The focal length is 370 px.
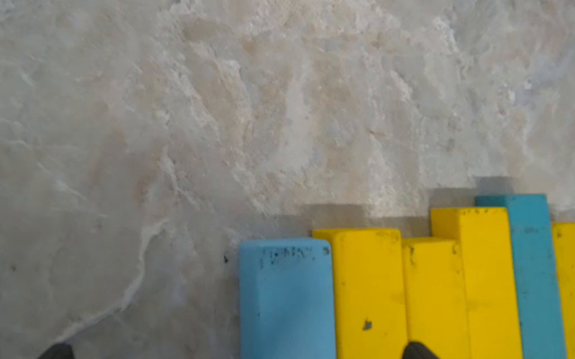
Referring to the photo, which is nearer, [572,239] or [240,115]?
[240,115]

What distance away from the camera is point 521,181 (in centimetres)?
20.8

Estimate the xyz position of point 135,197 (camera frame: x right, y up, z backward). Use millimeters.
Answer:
(-48, -5, -114)

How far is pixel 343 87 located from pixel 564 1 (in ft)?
0.582

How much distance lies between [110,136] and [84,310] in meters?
0.049

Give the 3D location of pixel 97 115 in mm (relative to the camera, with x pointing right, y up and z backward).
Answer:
(-59, 19, -109)

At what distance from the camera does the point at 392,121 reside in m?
0.168

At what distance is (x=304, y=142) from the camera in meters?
0.145

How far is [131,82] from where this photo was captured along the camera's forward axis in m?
0.114

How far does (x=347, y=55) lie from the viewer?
158 millimetres

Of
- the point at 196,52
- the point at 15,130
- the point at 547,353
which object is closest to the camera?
the point at 15,130

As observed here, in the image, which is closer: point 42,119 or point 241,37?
point 42,119

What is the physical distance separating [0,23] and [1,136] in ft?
0.104

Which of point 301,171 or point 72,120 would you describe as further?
point 301,171

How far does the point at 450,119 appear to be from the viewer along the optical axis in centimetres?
18.5

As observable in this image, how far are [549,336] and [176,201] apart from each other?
17.2 centimetres

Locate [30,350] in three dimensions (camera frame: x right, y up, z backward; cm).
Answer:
(-7.1, -4.4, -9.9)

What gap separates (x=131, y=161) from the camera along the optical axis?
11.3 centimetres

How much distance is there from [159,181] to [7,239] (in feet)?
0.145

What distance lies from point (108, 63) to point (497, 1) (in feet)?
0.662

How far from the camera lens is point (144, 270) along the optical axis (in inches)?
4.50

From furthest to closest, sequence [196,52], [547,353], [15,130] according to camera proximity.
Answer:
[547,353] > [196,52] > [15,130]

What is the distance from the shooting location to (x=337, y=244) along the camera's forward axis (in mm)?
134
